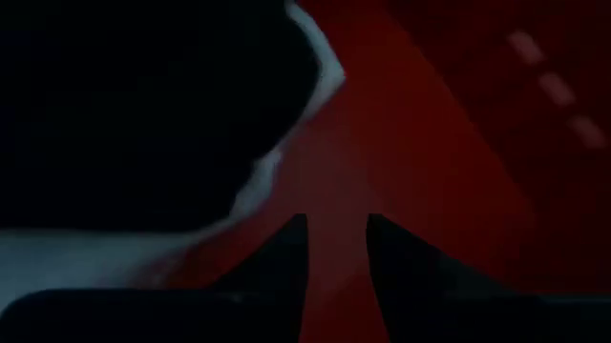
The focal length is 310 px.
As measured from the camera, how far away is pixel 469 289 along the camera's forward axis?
0.058m

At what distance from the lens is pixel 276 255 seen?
0.072 meters

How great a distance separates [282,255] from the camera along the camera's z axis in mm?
73

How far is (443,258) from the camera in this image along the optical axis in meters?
0.071

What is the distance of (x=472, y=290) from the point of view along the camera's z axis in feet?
0.187

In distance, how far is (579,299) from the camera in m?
0.034

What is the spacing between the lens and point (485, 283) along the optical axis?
2.37 inches

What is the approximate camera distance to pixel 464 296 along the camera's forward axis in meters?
0.055

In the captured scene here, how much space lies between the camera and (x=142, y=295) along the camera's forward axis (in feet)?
0.114
